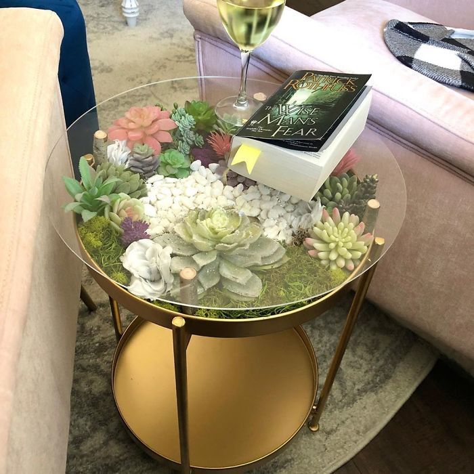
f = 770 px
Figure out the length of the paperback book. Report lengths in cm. Based on the photo, the length of the paperback book is estimated at 18.8 centimeters.
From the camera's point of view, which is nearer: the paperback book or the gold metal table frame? Of the paperback book and the gold metal table frame, the shallower in depth is the paperback book.
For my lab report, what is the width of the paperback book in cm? Edge to edge, the paperback book spans 11.3 centimeters.
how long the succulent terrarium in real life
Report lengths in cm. The estimated length of the succulent terrarium is 36.3 centimeters.
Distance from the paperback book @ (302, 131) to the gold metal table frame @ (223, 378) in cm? Measured in 3D, the distance from the gold metal table frame @ (223, 378) to the paperback book @ (302, 131) is 45.2 centimeters.
